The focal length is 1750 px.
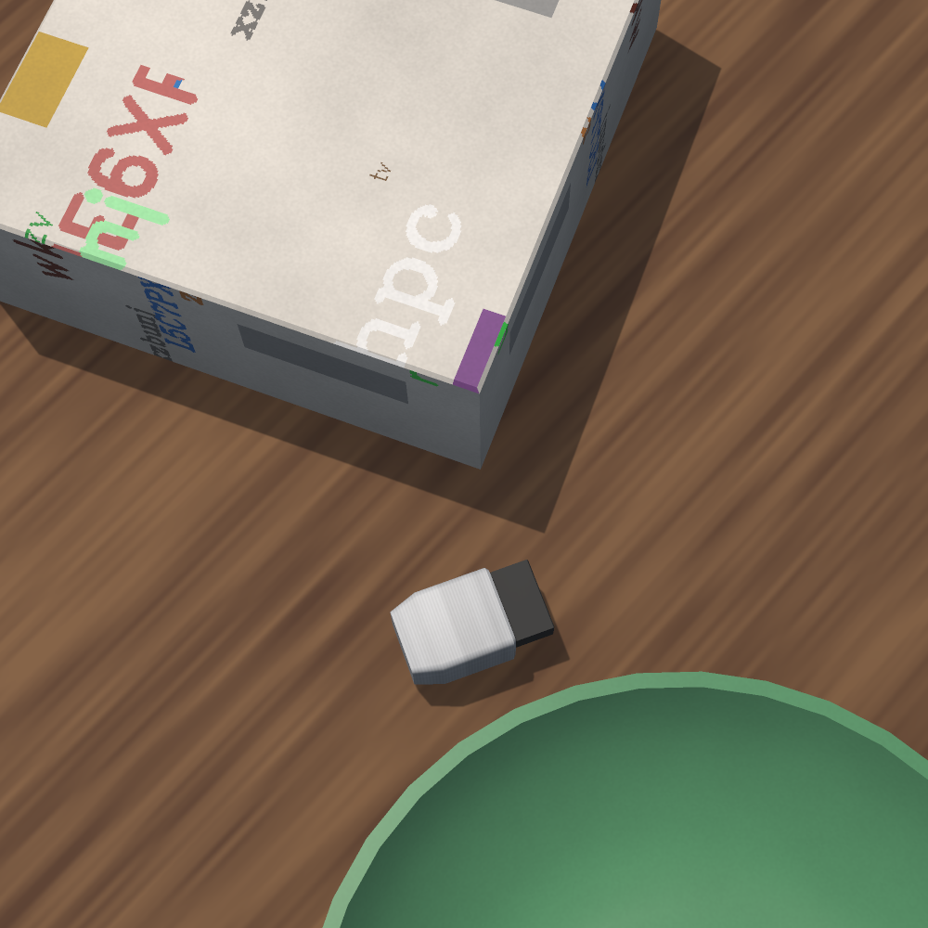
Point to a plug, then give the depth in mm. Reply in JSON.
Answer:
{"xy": [470, 623], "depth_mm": 355}

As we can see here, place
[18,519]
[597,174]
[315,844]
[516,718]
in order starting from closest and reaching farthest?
1. [516,718]
2. [315,844]
3. [18,519]
4. [597,174]

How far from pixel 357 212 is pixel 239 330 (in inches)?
1.34

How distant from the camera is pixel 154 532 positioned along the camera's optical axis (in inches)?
14.83

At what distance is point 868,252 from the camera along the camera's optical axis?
15.64 inches

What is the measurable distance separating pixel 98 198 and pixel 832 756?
18.3 centimetres

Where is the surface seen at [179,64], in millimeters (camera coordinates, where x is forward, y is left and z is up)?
(365, 59, 83)

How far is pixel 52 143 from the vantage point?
359mm

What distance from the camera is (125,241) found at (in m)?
0.351

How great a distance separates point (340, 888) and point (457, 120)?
155 millimetres

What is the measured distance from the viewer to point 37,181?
0.356 meters

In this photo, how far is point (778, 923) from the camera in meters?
0.343

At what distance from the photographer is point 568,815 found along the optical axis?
1.130ft

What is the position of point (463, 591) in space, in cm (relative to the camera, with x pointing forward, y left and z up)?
(35.7, 0.0, -2.6)

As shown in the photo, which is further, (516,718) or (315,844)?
(315,844)

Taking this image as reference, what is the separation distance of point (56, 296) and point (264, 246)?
56 mm

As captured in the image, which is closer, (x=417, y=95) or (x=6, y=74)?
(x=417, y=95)

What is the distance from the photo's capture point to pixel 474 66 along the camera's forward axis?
0.364m
